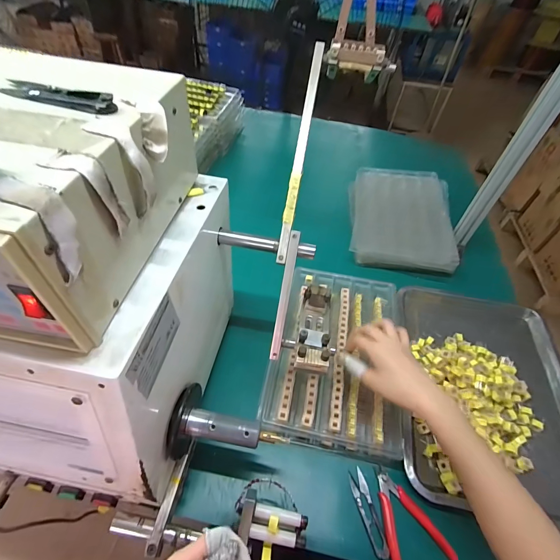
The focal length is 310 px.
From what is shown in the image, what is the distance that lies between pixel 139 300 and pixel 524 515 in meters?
0.422

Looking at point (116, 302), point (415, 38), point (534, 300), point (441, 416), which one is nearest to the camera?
point (116, 302)

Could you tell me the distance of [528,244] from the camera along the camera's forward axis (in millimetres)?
1632

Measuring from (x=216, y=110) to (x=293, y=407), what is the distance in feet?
2.794

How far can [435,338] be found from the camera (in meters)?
0.594

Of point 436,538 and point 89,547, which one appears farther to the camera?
point 89,547

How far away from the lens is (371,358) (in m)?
0.410

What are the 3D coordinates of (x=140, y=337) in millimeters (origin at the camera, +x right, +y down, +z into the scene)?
(-110, 46, 245)

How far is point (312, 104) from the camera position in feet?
1.354

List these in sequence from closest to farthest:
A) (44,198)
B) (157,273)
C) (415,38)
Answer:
(44,198) → (157,273) → (415,38)

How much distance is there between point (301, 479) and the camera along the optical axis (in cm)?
43.9

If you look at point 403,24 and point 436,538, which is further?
point 403,24

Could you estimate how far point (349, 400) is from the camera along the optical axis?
468 millimetres

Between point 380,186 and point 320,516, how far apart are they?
72.1cm

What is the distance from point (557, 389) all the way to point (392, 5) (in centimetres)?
259.5

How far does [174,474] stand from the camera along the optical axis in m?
0.391

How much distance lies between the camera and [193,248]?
326 mm

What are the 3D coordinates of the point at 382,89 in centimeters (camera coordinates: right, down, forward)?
(77.7, -145.1, 240.6)

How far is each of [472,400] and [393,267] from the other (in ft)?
0.977

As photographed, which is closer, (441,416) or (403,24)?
(441,416)

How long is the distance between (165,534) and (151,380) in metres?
0.224

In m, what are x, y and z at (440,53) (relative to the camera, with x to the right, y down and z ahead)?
(1.055, -1.485, 2.079)

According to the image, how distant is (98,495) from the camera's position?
13.64 inches
